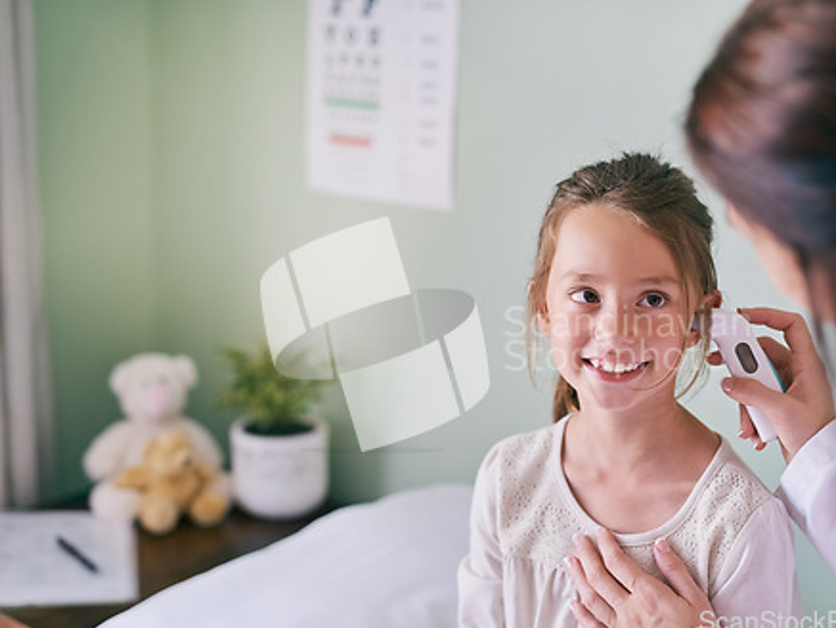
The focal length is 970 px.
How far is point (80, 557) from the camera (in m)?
1.330
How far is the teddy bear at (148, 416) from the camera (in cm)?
156.9
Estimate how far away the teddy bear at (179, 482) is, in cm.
148.2
